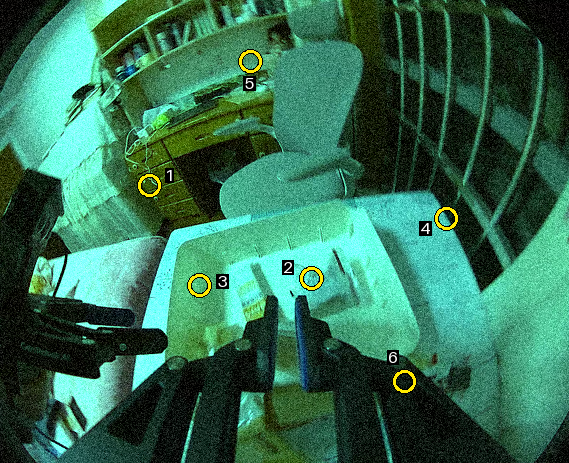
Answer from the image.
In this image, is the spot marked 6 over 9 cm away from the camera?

No.

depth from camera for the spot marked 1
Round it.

122 cm.

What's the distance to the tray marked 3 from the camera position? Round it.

38 cm.

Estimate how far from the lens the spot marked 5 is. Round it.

105 cm.

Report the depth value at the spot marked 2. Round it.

31 cm.

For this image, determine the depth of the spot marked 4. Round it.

37 cm.

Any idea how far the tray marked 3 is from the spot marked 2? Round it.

21 cm.

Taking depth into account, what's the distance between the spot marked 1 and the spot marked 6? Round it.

157 cm.

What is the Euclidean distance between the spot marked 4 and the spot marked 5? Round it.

147 cm.

